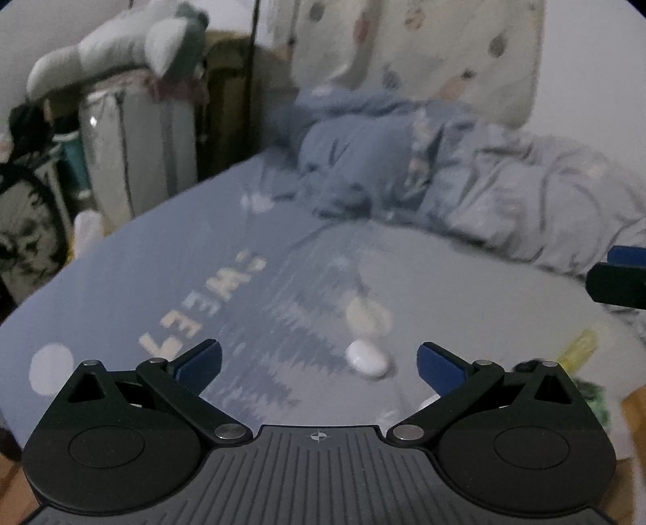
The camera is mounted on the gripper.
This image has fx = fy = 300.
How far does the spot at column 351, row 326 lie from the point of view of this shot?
46.9 centimetres.

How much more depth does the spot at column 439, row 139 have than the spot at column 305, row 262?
18.8 centimetres.

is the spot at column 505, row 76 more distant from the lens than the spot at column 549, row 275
Yes.

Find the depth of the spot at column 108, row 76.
69.7 centimetres.

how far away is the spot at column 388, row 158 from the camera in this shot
70.8 centimetres.

